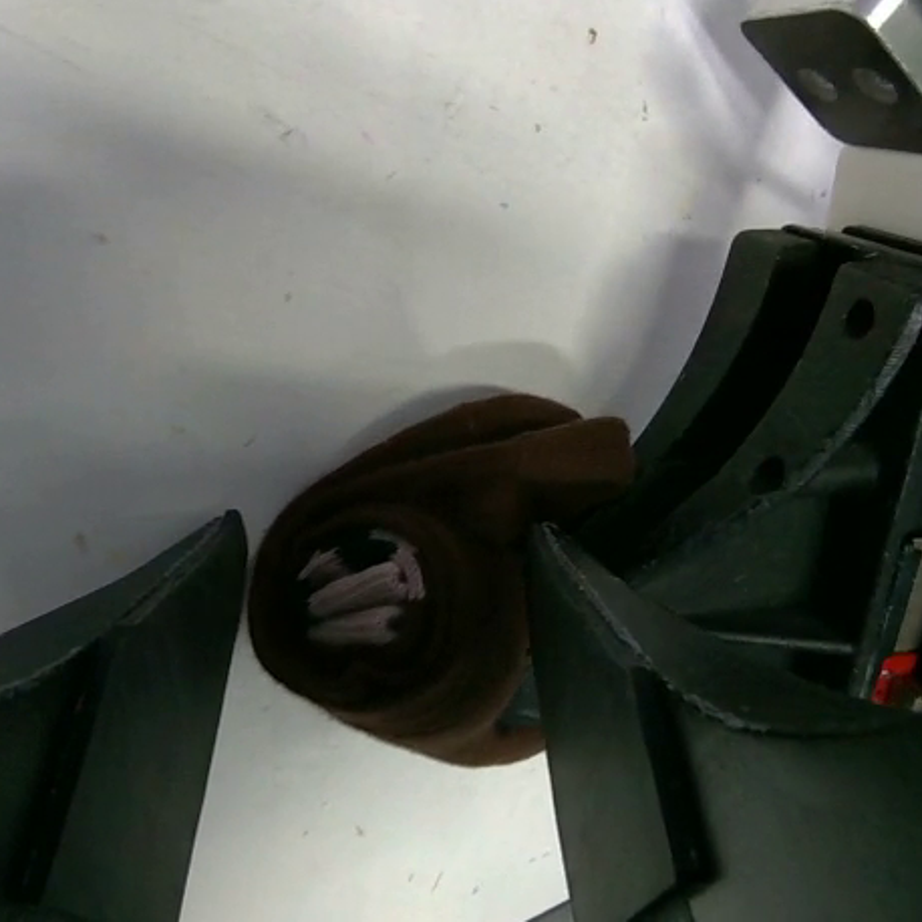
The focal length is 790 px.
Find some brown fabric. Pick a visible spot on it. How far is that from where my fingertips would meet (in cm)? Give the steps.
Where the fingertips would meet: at (382, 537), depth ≈ 14.9 cm
Brown fabric: at (464, 480), depth ≈ 15.7 cm
Ahead = object depth − fingertip depth = 15.7 − 14.9 = 0.8 cm
Right of the fingertips ≈ 1.6 cm
Down from the fingertips ≈ -1.1 cm
Distance = √(ahead² + right² + down²) = √(0.8² + 1.6² + (-1.1)²) = 2.1 cm
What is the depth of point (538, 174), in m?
0.170
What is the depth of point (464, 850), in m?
0.252
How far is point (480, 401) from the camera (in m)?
0.174
